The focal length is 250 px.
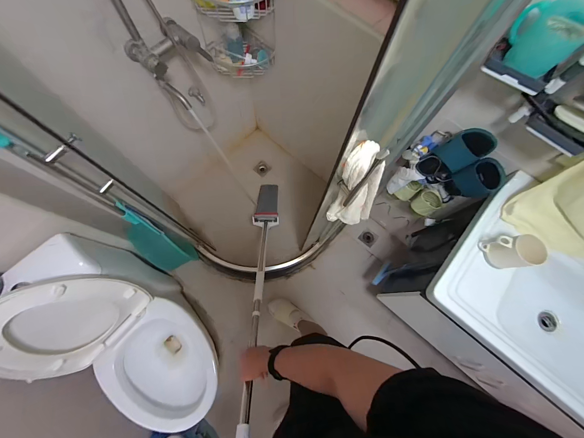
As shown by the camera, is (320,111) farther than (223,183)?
No

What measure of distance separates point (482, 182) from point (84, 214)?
57.27 inches

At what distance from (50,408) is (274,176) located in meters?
1.397

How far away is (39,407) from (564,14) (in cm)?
167.7

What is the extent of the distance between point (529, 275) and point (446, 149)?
46.0cm

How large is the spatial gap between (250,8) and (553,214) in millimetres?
1124

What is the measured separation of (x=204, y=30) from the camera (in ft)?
3.274

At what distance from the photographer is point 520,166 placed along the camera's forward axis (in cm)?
70.5

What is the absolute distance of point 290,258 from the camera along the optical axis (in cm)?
146.9

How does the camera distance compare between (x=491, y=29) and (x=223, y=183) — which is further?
(x=223, y=183)

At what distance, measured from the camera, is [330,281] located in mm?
1406

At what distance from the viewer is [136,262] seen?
111.2cm

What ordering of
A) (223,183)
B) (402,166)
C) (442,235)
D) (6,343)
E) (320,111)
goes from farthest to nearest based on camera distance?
1. (223,183)
2. (320,111)
3. (442,235)
4. (402,166)
5. (6,343)

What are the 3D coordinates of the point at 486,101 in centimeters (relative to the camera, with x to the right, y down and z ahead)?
(53.5, -32.4, 68.0)

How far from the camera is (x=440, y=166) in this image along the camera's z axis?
0.828m

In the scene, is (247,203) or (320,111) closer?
(320,111)

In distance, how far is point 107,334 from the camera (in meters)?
0.912

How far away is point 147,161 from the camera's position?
1207 millimetres

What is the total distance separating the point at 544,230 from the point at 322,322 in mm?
1026

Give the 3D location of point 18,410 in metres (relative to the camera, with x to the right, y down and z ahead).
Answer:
(-0.844, 0.592, 0.765)

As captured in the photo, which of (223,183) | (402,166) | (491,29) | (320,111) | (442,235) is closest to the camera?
(491,29)

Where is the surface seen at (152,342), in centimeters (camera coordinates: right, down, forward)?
(-63.4, 56.2, 112.4)

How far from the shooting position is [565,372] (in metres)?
0.748
